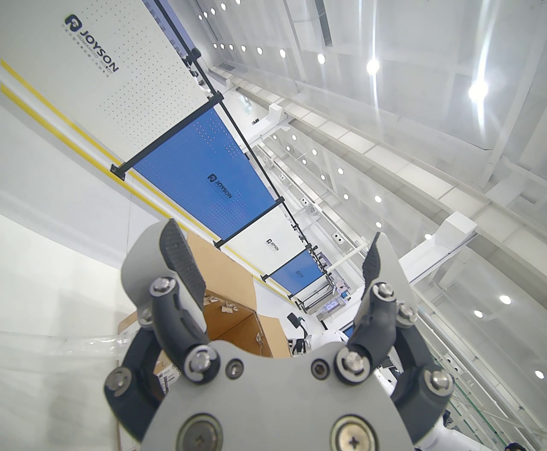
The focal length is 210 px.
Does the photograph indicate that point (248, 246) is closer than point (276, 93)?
Yes

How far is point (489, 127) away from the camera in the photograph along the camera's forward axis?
17.305ft

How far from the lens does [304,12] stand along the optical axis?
736.2 cm

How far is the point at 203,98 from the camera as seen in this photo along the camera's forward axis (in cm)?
176.5

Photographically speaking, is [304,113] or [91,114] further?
[304,113]

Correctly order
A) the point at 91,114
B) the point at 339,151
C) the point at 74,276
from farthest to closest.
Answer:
the point at 339,151, the point at 91,114, the point at 74,276

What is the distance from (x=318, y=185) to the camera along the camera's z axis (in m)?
11.998

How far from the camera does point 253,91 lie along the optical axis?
41.231 ft

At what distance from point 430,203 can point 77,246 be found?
936.2 cm

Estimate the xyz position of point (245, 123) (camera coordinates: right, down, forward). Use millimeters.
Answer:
(-2067, -6406, 12662)

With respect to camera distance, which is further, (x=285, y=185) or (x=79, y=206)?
(x=285, y=185)

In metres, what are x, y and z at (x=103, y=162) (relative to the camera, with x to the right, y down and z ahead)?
(-1.527, -0.545, 1.695)

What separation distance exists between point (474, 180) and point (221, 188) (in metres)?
8.363

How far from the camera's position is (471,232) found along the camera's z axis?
6105 millimetres

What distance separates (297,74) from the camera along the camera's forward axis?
1024.2 cm

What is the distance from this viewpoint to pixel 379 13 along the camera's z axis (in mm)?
5859

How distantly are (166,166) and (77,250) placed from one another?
122.2 cm

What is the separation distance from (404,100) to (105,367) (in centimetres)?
943.7

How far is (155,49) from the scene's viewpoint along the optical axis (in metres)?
1.423

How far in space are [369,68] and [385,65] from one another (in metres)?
0.652

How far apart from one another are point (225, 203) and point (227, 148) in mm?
702

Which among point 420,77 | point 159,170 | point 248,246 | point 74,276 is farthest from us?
point 420,77

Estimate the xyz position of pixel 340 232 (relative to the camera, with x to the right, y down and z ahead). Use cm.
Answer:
(316.1, 35.4, 1050.7)
